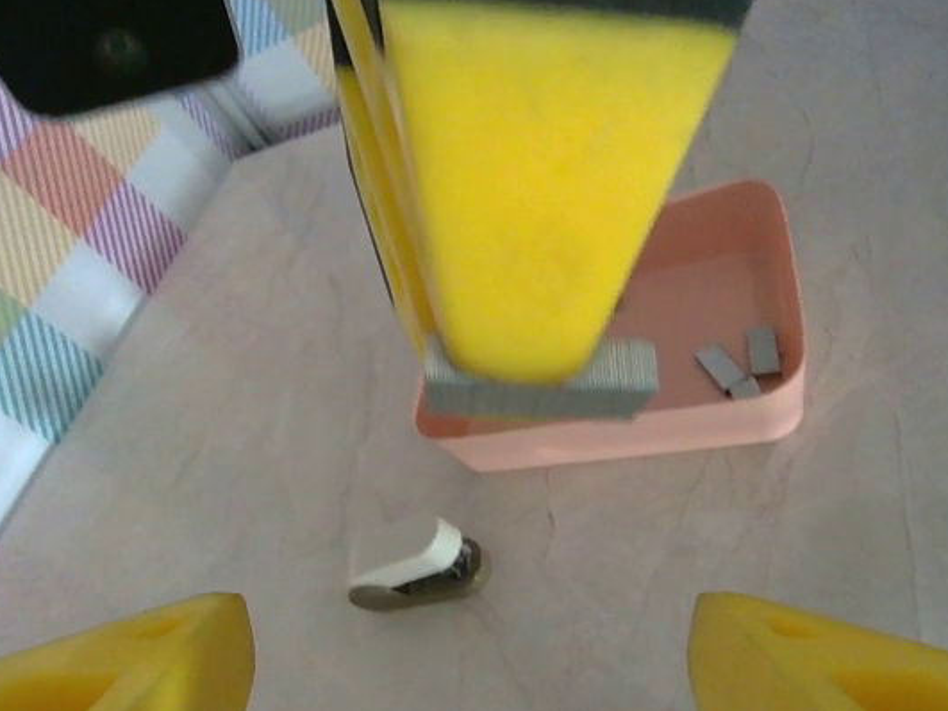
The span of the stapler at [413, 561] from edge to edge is 2.3 inches.
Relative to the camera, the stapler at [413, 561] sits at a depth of 11.9 inches.
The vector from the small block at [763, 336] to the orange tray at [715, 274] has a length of 2.2 inches.
